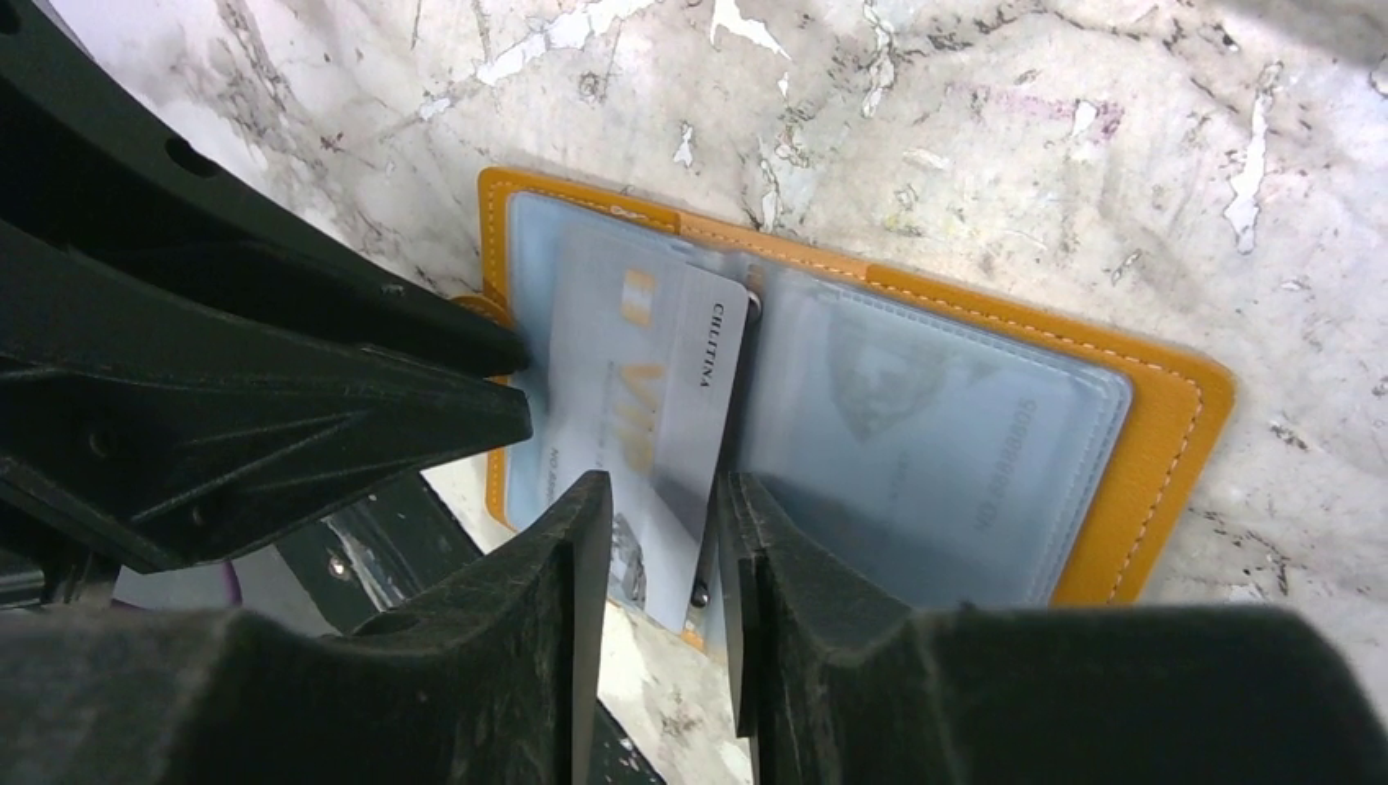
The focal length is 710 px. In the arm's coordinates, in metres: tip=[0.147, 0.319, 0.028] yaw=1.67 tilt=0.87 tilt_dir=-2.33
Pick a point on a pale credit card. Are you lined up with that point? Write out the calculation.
Pale credit card: pixel (648, 327)
Going straight down, the gripper lands at: (685, 475)
Offset right in the picture ≈ -0.010 m
Offset up in the picture ≈ 0.031 m
Picture right, in the arm's axes = (cos(yaw), sin(yaw)) = (cos(1.67), sin(1.67)) = (-0.099, 0.995)
Picture up, in the arm's axes = (-sin(yaw), cos(yaw)) = (-0.995, -0.099)
Move = offset right · picture right + offset up · picture up = -0.010 · (-0.099, 0.995) + 0.031 · (-0.995, -0.099) = (-0.030, -0.013) m
Goal = tip + move = (0.147, 0.319) + (-0.030, -0.013) = (0.117, 0.306) m
Length of the move = √((-0.030)² + (-0.013)²) = 0.033 m
Lined up (within 0.02 m)? 0.033 ≥ 0.02, so no
